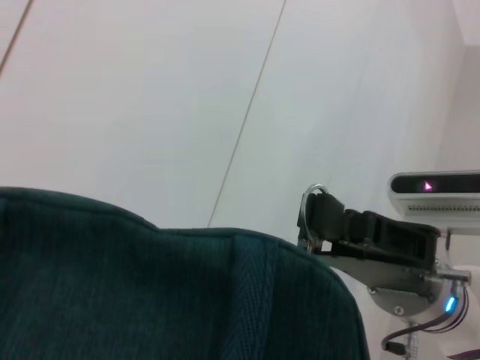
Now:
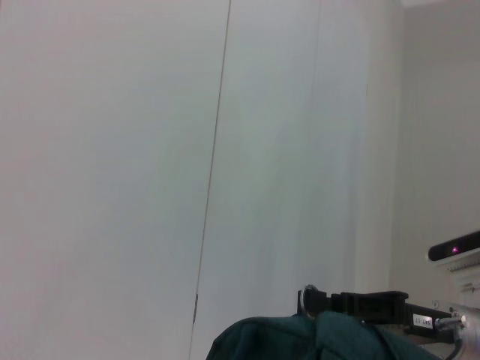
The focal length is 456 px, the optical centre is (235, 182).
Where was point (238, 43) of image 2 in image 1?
[288, 30]
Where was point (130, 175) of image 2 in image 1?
[151, 130]
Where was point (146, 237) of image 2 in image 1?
[154, 195]
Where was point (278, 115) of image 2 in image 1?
[312, 112]
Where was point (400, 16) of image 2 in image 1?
[459, 47]
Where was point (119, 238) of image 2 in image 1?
[128, 188]
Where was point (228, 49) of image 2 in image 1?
[276, 34]
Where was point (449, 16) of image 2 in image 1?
out of view
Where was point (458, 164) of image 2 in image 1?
out of view
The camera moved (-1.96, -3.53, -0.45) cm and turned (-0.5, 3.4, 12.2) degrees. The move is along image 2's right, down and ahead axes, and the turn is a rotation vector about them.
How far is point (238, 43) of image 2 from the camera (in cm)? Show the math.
In image 1: (288, 30)
Lens distortion: small
Without the rotation = (288, 30) rotated by (0.5, -3.4, -12.2) degrees = (227, 21)
Shift in y = 21 - 43 = -22 px
Pixels from centre = 21 - 182 = -161 px
Depth = (focal length · move down - pixels from centre · move ahead) / shift = (456 · (-3.53) - (-161) · (-0.45)) / (-22) = (-1609.68 - 72.45) / (-22) = -1682.13 / (-22) = 76.5 cm
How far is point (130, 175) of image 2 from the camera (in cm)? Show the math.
In image 1: (151, 130)
Lens distortion: small
Without the rotation = (151, 130) rotated by (0.5, -3.4, -12.2) degrees = (113, 147)
Shift in y = 147 - 175 = -28 px
Pixels from centre = 147 - 182 = -35 px
Depth = (focal length · move down - pixels from centre · move ahead) / shift = (456 · (-3.53) - (-35) · (-0.45)) / (-28) = (-1609.68 - 15.75) / (-28) = -1625.43 / (-28) = 58.1 cm
